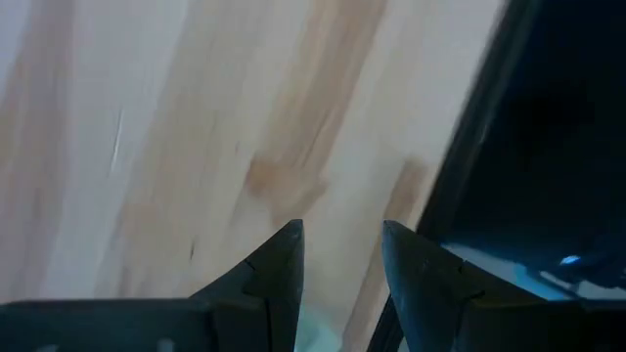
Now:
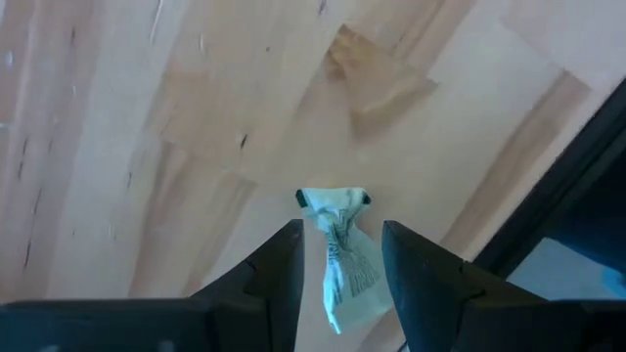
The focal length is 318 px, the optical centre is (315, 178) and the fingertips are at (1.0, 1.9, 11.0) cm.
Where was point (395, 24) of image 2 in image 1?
[293, 147]
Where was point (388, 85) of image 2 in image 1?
[294, 189]
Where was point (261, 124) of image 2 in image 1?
[204, 235]
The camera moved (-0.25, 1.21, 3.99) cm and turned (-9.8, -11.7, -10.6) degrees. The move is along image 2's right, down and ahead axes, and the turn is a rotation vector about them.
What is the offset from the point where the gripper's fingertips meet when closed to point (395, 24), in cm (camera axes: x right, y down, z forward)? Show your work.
Same point in image 1: (293, 147)
Lens distortion: small
Corrected for the turn = (293, 147) rotated by (9.8, 11.7, 10.6) degrees = (370, 93)
Disparity in y = 93 - 24 = 69 px
Pixels from centre = 93 - 178 = -85 px
Depth = (focal length * move down - pixels from centre * move ahead) / disparity = (318 * 1.21 - (-85) * 3.99) / 69 = (384.78 - (-339.15)) / 69 = 723.93 / 69 = 10.5 cm
Right of the camera = (x - centre x) * depth / focal length = (395 - 315) * 10.5 / 318 = 2.6 cm
Down from the camera = (y - centre y) * depth / focal length = (24 - 178) * 10.5 / 318 = -5.1 cm
From the fingertips = (right, down, depth) - fingertips = (2.6, -5.1, 10.5) - (1.0, 1.9, 11.0) = (1.6, -7.0, -0.5) cm
Between the fingers? no
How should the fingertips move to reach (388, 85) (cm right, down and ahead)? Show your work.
Same point in image 1: (294, 189)
Lens distortion: small
Corrected for the turn = (294, 189) rotated by (9.8, 11.7, 10.6) degrees = (363, 136)
Disparity in y = 136 - 85 = 51 px
Pixels from centre = 136 - 178 = -42 px
Depth = (focal length * move down - pixels from centre * move ahead) / disparity = (318 * 1.21 - (-42) * 3.99) / 51 = (384.78 - (-167.58)) / 51 = 552.36 / 51 = 10.8 cm
Right of the camera = (x - centre x) * depth / focal length = (388 - 315) * 10.8 / 318 = 2.5 cm
Down from the camera = (y - centre y) * depth / focal length = (85 - 178) * 10.8 / 318 = -3.2 cm
From the fingertips = (right, down, depth) - fingertips = (2.5, -3.2, 10.8) - (1.0, 1.9, 11.0) = (1.5, -5.1, -0.2) cm
Between the fingers? no
